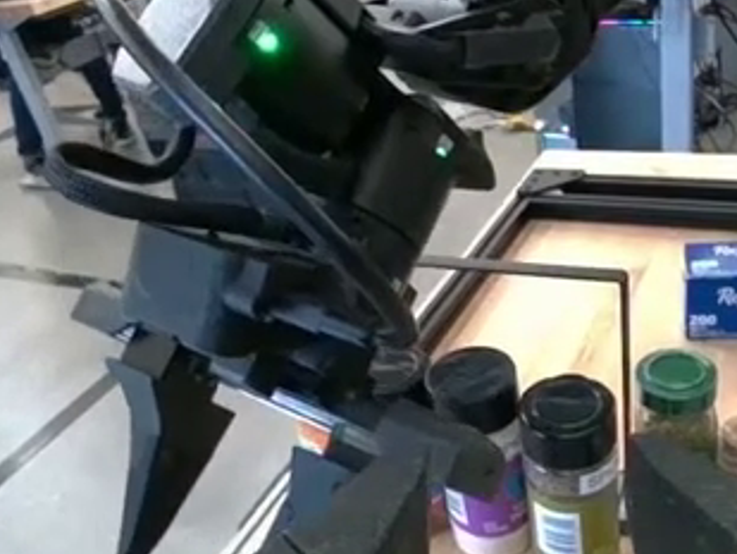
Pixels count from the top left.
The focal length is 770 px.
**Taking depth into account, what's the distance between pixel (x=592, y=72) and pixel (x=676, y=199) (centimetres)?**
It comes to 184.6 centimetres.

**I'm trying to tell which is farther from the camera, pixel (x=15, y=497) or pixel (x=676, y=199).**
Farther: pixel (x=15, y=497)

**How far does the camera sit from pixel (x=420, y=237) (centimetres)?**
30.0 centimetres or so.

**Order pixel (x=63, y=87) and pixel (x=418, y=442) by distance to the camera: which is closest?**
Pixel (x=418, y=442) is the nearer one.

